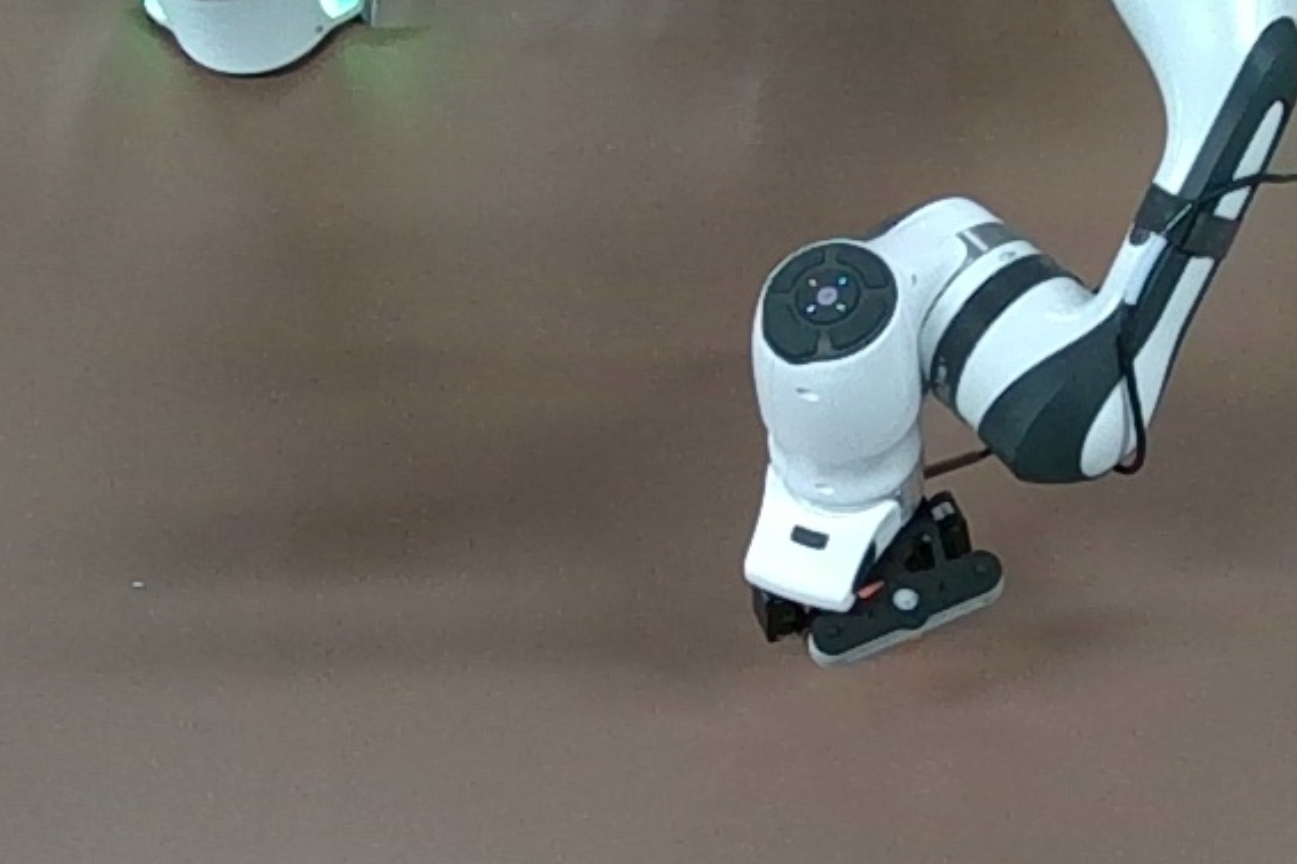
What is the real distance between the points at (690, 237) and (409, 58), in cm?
30.7
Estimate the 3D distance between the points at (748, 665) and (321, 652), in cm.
31.7
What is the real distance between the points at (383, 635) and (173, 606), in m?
0.163
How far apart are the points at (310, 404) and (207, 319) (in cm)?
12.0
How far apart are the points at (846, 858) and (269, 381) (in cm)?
59.0
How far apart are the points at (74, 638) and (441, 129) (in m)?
0.502
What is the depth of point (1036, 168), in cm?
125.0
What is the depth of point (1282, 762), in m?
1.067
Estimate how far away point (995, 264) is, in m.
0.787
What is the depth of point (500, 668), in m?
1.106
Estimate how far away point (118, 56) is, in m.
1.300
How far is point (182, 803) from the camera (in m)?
1.075
